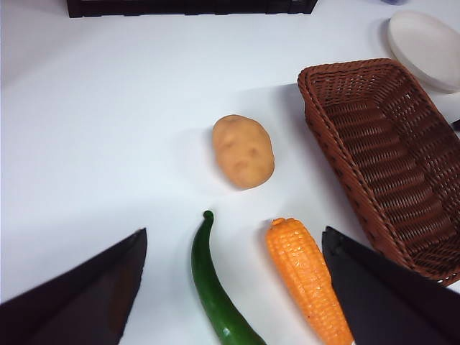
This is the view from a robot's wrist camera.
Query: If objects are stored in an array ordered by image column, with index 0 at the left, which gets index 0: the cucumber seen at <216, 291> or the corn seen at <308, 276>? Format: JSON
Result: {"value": "the cucumber"}
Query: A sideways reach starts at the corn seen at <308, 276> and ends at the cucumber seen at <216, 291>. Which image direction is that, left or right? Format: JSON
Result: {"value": "left"}
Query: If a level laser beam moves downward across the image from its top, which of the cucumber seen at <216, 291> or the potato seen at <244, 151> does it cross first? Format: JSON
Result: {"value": "the potato"}
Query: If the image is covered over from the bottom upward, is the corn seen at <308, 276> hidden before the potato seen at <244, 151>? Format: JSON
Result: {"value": "yes"}
